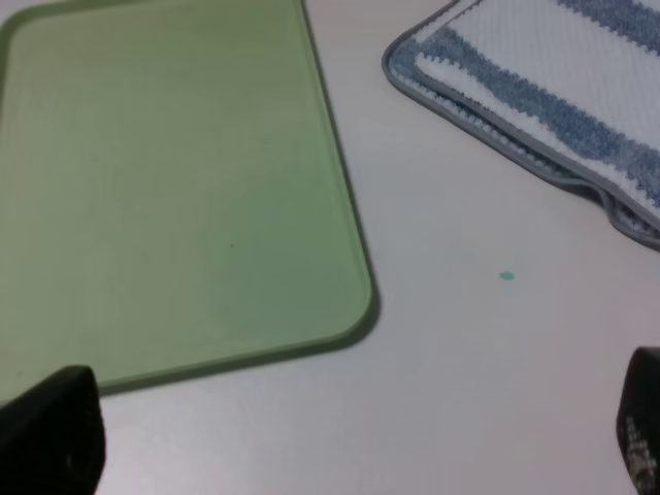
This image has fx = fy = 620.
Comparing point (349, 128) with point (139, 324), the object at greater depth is point (349, 128).
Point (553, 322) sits forty centimetres from the camera.
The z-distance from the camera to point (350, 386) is thirty-eight centimetres.
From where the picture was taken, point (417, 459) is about thirty-six centimetres away.
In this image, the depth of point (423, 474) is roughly thirty-six centimetres.
